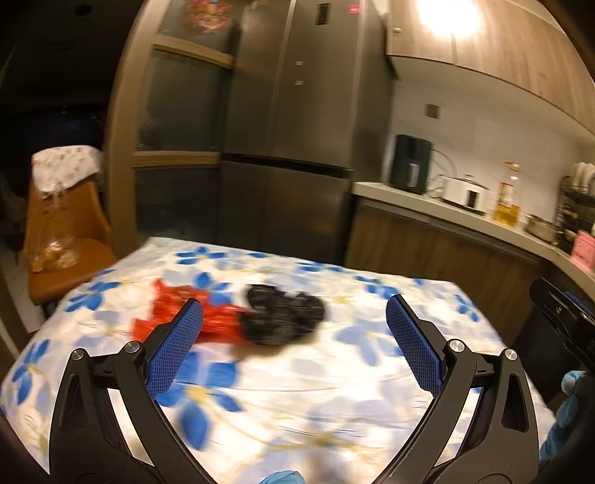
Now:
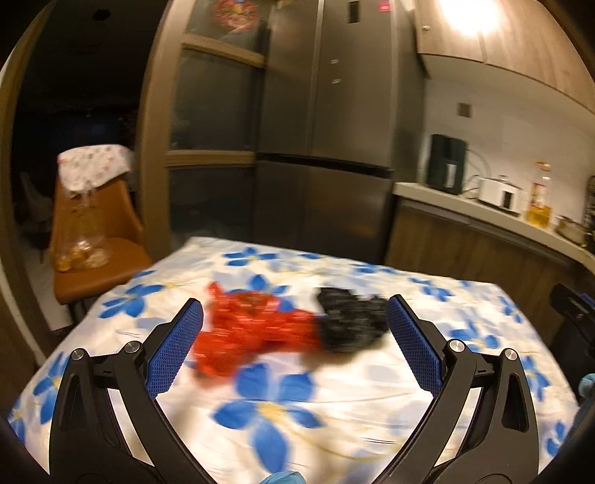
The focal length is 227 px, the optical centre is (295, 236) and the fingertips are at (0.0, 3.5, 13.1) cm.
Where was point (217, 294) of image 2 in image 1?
[160, 289]
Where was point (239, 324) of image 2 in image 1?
[170, 314]
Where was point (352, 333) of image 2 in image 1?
[272, 326]
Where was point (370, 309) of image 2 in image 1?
[291, 305]
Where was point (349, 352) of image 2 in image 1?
[276, 345]
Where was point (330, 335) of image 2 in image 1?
[251, 328]
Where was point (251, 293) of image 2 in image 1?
[184, 288]
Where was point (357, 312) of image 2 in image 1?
[278, 308]
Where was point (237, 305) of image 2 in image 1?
[169, 298]
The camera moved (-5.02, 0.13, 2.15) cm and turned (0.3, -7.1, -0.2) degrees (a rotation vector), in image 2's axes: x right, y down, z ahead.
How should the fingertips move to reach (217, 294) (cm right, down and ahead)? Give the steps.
In image 1: (160, 289)
Lens distortion: too large to triangulate
Estimated depth ≈ 23.7 cm
Right of the camera ≈ -8.7 cm
Down from the camera ≈ 6.4 cm
Offset = (right, down, depth) - fingertips = (-8.7, 6.4, 23.7) - (0.0, 3.5, 13.1) = (-8.7, 2.9, 10.6) cm
If I closed now, would that point be between the fingertips? no
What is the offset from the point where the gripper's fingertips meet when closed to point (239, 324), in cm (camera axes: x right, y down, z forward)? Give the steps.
In image 1: (170, 314)
Lens distortion: too large to triangulate
Estimated depth ≈ 18.3 cm
Right of the camera ≈ -4.9 cm
Down from the camera ≈ 7.6 cm
Offset = (right, down, depth) - fingertips = (-4.9, 7.6, 18.3) - (0.0, 3.5, 13.1) = (-4.9, 4.1, 5.2) cm
If I closed now, would that point be between the fingertips? no
